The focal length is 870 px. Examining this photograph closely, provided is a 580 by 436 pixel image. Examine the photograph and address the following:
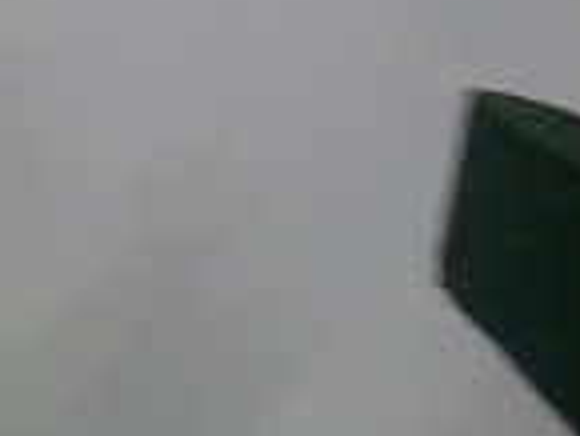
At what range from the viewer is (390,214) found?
20.8cm

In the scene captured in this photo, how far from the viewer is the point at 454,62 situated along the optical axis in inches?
9.31

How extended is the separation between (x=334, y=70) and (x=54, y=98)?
0.07 m

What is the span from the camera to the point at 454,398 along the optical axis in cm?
18.8

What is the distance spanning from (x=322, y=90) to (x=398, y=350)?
0.07m

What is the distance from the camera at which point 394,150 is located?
0.713ft

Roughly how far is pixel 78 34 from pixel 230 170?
54mm

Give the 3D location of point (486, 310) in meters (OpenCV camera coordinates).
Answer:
(0.021, 0.010, 0.107)

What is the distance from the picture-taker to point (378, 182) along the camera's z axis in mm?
212

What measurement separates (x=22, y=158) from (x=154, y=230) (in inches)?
1.36

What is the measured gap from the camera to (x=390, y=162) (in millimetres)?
215

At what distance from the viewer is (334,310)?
0.19 m

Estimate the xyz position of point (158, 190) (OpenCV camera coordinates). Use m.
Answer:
(-0.030, -0.006, 0.195)

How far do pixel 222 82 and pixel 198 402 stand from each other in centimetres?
8.1

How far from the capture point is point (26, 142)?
0.634 feet

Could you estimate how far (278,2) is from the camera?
9.22 inches

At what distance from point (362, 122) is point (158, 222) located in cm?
5.9

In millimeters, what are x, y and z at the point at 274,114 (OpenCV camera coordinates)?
(-5, -25, 215)
